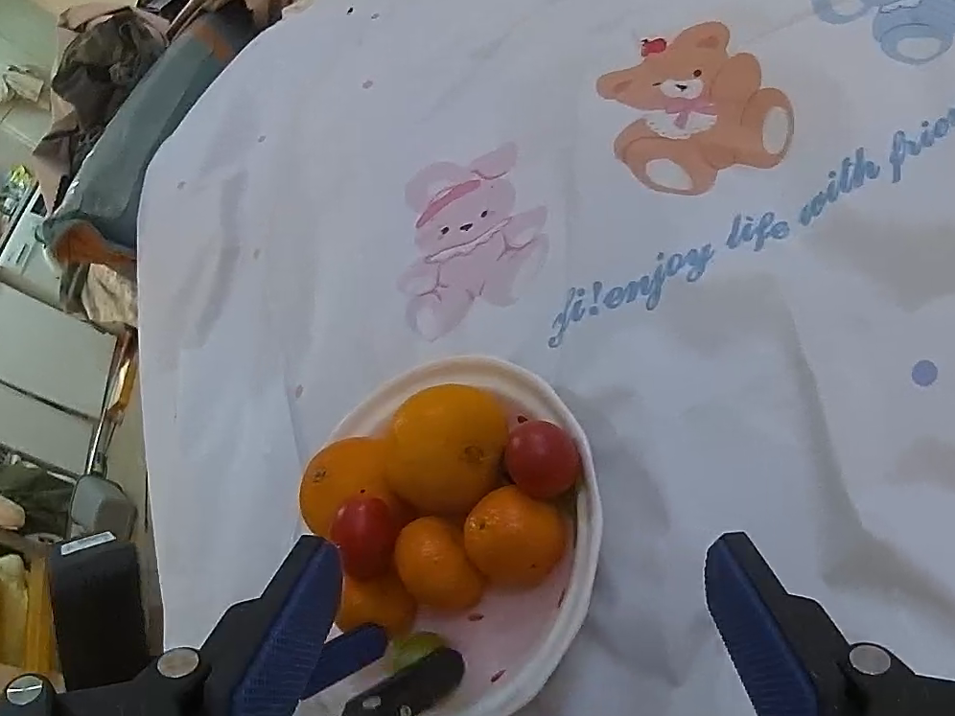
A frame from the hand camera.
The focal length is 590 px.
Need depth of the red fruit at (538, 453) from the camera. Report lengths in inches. 9.4
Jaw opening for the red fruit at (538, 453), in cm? 2.9
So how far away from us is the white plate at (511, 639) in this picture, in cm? 24.8
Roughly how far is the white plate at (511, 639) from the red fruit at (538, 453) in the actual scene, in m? 0.087
